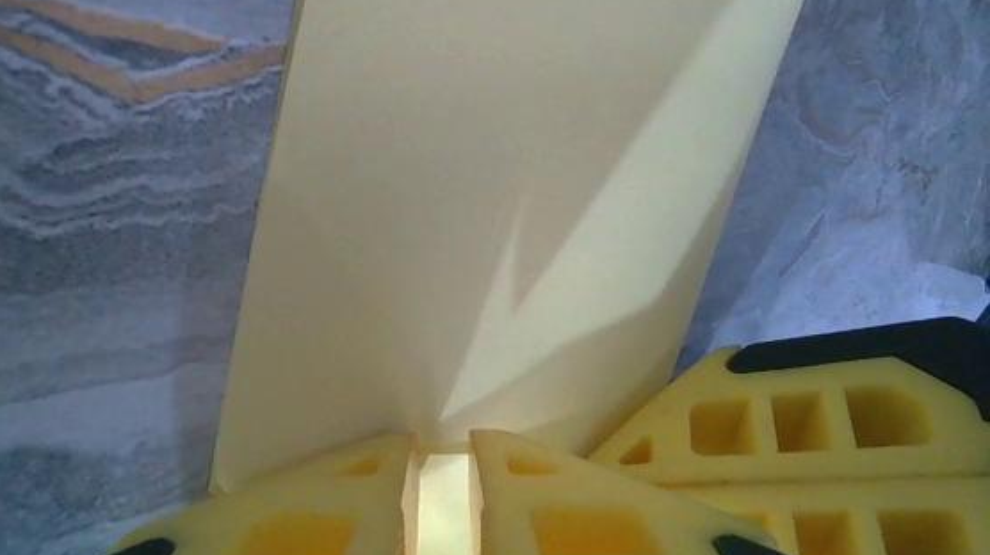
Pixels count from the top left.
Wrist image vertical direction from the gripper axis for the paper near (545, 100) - Up
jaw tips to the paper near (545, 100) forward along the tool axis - 1.9 cm
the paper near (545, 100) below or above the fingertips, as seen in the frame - Above
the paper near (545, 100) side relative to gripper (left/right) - Right
